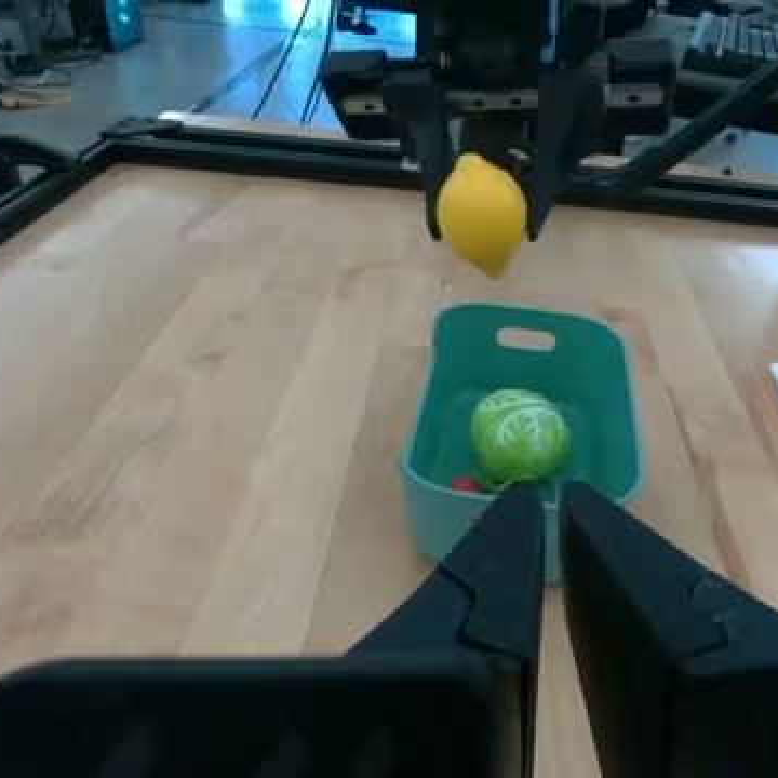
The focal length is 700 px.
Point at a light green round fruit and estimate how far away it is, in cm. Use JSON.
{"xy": [521, 439], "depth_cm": 33.2}
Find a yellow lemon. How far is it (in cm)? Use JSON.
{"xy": [478, 206], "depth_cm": 31.3}
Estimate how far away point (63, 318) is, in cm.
44.3
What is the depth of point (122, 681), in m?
0.035
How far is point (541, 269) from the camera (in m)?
0.564
